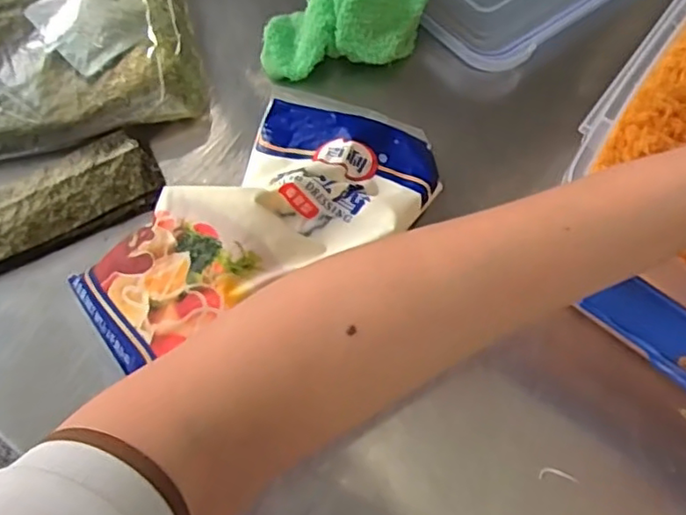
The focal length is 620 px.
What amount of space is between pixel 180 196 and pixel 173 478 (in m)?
0.18

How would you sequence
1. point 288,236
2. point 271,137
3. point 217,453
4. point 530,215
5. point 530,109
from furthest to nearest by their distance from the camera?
point 530,109
point 271,137
point 288,236
point 530,215
point 217,453

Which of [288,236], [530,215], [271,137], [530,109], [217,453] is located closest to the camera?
[217,453]

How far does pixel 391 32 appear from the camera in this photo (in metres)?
0.43

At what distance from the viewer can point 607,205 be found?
9.58 inches

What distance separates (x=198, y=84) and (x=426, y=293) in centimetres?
27.9

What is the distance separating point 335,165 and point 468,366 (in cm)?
14.8

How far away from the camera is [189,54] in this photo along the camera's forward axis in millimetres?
438

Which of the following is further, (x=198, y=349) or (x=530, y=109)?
(x=530, y=109)

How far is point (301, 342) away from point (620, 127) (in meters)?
0.23

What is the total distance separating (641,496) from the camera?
0.35 m

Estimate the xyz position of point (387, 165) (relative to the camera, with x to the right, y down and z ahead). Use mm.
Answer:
(30, -62, 416)

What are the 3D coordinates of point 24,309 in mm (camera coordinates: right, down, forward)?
(-197, 32, 385)

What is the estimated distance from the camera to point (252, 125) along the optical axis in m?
0.43

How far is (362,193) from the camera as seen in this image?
38.7 centimetres

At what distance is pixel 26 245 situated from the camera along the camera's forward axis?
0.39m

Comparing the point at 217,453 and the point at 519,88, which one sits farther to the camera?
the point at 519,88

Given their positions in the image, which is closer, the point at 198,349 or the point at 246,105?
the point at 198,349

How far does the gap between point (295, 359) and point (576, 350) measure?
220mm

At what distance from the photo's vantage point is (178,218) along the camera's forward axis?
13.71 inches

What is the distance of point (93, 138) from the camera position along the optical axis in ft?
1.36

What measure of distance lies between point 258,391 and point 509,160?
0.936 feet

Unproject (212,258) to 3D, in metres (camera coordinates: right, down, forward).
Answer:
(-0.071, 0.000, 0.339)
